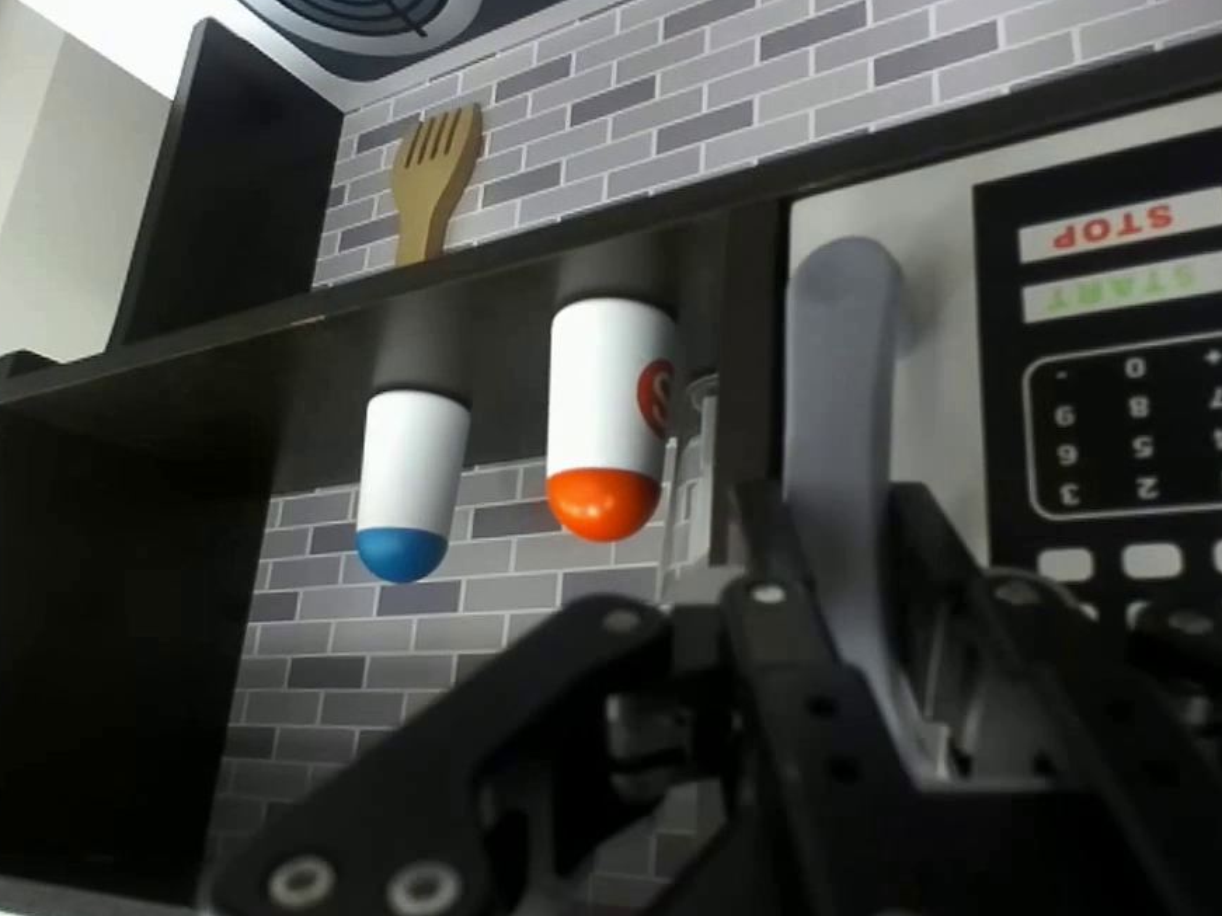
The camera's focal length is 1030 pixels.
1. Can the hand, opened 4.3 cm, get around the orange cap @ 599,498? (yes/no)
Yes
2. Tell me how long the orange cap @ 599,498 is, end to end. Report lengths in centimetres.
I make the orange cap @ 599,498 about 2.6 cm.
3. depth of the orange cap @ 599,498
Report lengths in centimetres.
The camera is 25.0 cm from the orange cap @ 599,498.
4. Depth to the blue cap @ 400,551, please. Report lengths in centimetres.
That's 32.1 cm.
